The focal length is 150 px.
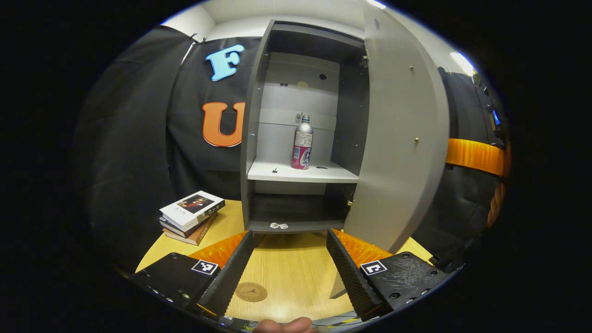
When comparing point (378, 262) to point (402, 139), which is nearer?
point (378, 262)

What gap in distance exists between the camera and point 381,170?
0.329m

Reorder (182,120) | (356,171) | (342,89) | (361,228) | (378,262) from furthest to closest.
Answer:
(182,120) → (342,89) → (356,171) → (361,228) → (378,262)

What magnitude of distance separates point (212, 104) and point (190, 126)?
193 millimetres

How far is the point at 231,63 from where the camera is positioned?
632 mm

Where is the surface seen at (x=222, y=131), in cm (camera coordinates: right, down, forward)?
(-39.0, -22.9, 71.9)

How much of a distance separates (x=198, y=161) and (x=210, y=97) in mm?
428

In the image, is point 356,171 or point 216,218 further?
point 216,218

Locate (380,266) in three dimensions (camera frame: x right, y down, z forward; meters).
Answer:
(0.056, 0.073, 0.062)

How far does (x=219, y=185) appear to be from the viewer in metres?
0.779

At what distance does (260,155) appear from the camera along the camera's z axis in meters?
0.617

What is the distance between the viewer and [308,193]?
0.703 m

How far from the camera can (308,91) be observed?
1.888 feet

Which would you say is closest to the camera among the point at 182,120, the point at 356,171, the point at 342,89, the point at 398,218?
the point at 398,218

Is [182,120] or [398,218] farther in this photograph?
[182,120]

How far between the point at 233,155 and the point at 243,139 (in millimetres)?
479

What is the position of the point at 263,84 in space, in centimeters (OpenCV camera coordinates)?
(-12.0, -37.3, 48.7)

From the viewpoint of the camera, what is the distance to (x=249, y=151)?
0.374 meters

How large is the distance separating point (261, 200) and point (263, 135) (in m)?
0.311

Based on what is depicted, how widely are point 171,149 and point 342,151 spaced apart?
37.05 inches

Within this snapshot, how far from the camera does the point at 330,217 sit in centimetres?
52.5

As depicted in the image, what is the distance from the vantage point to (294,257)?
0.443 metres

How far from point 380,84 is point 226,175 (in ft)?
2.767
